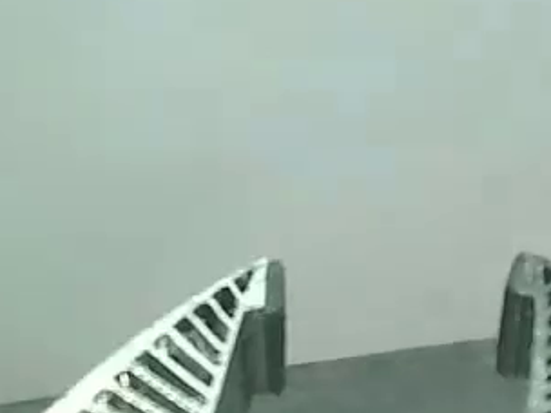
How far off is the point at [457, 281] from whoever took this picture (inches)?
approximately 13.5 inches
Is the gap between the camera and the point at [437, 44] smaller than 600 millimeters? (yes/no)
yes
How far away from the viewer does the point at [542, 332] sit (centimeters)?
approximately 10.9 centimeters
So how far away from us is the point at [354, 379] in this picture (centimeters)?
approximately 35.5 centimeters
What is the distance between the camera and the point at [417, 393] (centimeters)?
approximately 34.7 centimeters
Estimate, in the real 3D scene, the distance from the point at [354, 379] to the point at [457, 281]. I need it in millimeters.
approximately 61 millimeters
